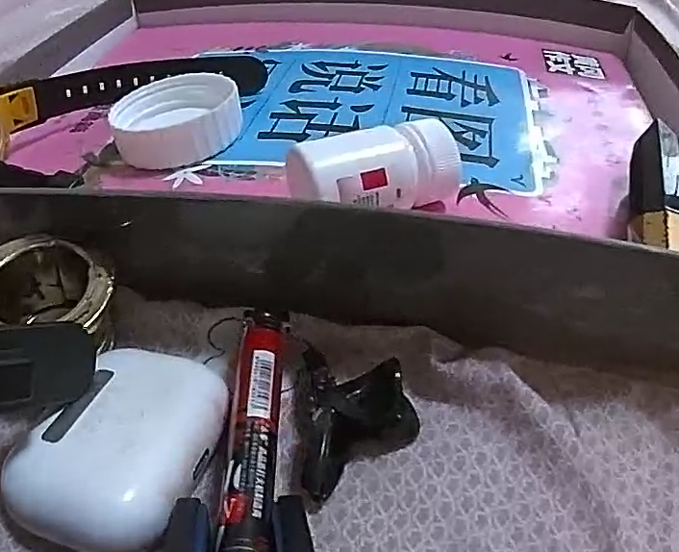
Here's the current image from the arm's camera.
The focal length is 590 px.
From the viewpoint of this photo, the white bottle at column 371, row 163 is 16 centimetres away.
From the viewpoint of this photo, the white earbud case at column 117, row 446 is 12 centimetres away.
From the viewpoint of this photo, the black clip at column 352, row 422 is 13 centimetres away.
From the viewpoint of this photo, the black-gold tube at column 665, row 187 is 15 centimetres away.
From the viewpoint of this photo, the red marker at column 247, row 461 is 12 centimetres away.
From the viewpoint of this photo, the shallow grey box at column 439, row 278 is 14 centimetres away.
